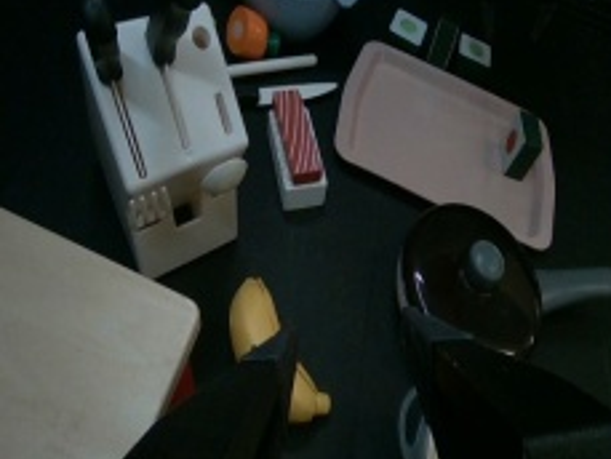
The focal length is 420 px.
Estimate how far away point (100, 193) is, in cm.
33.2
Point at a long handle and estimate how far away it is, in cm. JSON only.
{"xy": [585, 286], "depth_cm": 34.4}
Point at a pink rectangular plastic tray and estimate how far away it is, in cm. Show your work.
Pixel: (441, 148)
Edges: (343, 92), (553, 190)
Apparent size = √((553 − 343)² + (190 − 92)²) = 232 px
True size ≈ 22.8 cm
Distance = focal length × true size ÷ apparent size = 420 × 22.8 ÷ 232 = 41.3 cm
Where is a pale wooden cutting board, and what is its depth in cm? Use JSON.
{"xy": [70, 366], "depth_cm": 18.2}
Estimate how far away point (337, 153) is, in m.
0.400
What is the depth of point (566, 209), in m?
0.438
